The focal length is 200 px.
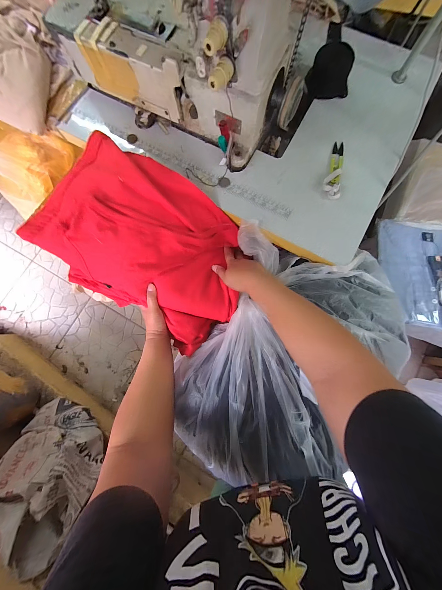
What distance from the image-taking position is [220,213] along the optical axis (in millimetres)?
431

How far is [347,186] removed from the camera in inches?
16.37

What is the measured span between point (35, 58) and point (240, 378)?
0.76 metres

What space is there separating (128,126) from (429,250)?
0.76m

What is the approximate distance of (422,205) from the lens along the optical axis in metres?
0.53

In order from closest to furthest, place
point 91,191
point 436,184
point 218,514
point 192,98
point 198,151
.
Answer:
point 218,514 < point 91,191 < point 192,98 < point 198,151 < point 436,184

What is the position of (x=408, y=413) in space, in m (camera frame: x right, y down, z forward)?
(0.175, 0.110, 0.192)

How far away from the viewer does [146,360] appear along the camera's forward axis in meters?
0.38

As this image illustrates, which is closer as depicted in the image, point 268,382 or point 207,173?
point 268,382

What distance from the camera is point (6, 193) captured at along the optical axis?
851mm

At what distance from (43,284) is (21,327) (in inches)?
10.18

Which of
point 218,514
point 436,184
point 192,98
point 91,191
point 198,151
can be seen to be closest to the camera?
point 218,514

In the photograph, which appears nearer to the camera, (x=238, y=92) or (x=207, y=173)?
(x=238, y=92)

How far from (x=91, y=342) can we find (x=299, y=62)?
1338 millimetres

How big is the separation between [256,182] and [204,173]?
11.2cm

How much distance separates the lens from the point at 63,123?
0.46 metres

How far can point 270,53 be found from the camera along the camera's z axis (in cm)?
31.0

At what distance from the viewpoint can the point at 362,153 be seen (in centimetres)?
42.8

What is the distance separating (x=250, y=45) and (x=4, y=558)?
4.078 ft

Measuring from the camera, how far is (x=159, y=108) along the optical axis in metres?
0.41

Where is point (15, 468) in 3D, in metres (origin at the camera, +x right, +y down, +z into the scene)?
(-0.688, 0.579, 0.686)

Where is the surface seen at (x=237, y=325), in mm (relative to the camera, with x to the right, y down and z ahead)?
(32, 59, 394)
